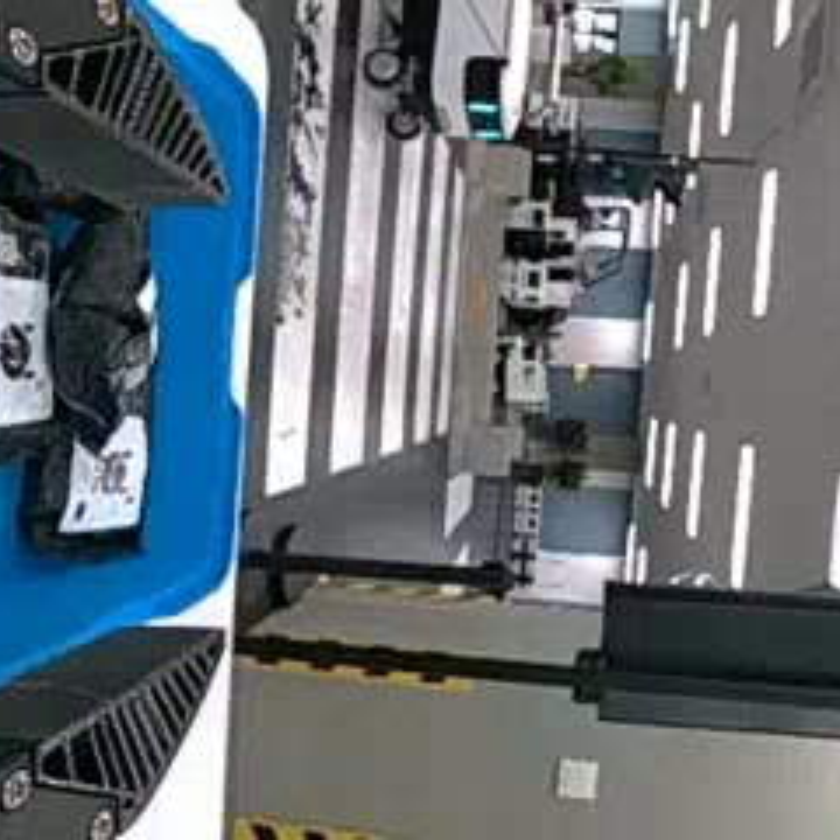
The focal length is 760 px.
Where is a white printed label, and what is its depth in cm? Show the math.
Position in the image: (8, 376)
Endpoints: (8, 278), (8, 425)
Size in pixels = 425 - 278 = 147 px
True size: about 6.7 cm
Depth = focal length * true size / size in pixels = 760 * 6.7 / 147 = 34.6 cm
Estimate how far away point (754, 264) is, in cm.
712.3
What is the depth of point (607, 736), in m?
2.487
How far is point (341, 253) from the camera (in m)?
3.344
